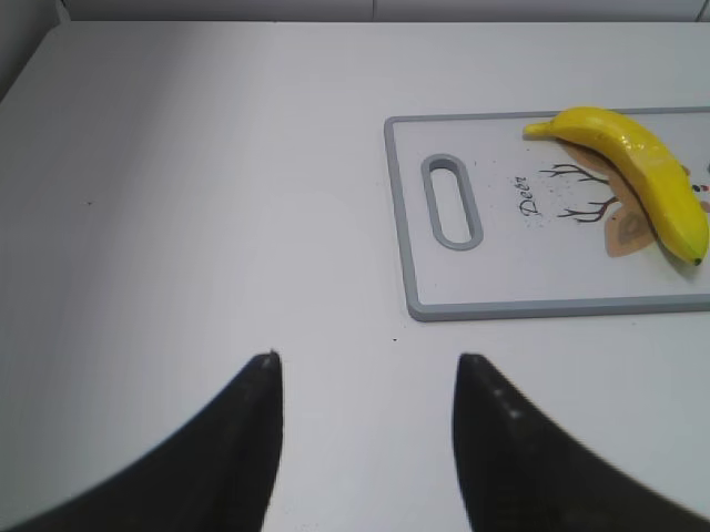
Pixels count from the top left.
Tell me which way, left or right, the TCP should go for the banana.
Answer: right
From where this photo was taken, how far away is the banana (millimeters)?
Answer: 447
